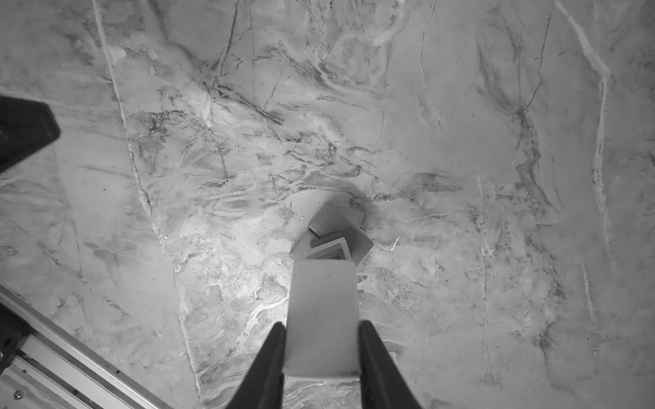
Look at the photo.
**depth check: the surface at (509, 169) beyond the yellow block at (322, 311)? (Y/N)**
Y

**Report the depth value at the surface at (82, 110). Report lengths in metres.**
Depth: 0.249 m.

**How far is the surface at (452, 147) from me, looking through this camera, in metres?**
Maybe 0.257 m.

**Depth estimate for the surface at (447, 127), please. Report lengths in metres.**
It's roughly 0.256 m from the lens.

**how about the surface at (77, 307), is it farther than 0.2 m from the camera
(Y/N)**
Y

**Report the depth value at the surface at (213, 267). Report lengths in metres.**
I'd say 0.263 m.

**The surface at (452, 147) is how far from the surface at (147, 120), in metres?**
approx 0.337 m

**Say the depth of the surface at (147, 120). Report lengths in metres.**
Close to 0.251 m.

